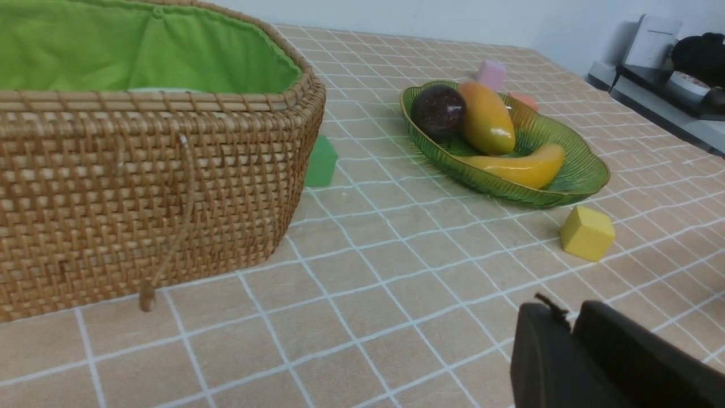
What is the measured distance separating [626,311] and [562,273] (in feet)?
0.200

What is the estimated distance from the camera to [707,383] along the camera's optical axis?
8.1 cm

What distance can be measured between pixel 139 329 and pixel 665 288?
48.0 cm

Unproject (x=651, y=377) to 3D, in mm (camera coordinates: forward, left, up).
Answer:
(89, -49, -29)

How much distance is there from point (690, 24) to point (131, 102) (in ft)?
5.272

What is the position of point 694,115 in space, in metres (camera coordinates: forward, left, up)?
(1.148, -0.732, 0.213)

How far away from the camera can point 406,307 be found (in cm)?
37.5

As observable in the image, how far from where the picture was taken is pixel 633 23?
1296 mm

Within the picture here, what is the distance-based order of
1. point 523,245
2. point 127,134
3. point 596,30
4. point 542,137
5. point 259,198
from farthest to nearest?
point 596,30 > point 542,137 > point 523,245 > point 259,198 > point 127,134

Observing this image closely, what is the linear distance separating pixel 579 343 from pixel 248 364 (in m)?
0.240

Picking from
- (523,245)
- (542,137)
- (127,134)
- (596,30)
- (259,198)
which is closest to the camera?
(127,134)

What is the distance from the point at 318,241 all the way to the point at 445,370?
0.140 m

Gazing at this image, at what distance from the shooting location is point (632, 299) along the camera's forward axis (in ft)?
1.561

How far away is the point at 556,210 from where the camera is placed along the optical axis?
1.891 feet

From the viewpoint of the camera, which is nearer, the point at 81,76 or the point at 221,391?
the point at 221,391

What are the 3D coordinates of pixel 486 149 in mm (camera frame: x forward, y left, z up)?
(594, -139, 70)

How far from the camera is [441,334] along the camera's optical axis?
36.4cm

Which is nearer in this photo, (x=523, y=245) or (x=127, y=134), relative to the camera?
(x=127, y=134)

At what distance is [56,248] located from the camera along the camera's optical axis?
0.259 meters

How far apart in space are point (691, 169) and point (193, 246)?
0.841 meters

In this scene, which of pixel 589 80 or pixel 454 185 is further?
pixel 589 80

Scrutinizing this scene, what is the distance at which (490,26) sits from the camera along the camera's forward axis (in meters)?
1.066

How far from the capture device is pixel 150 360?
28.1 cm
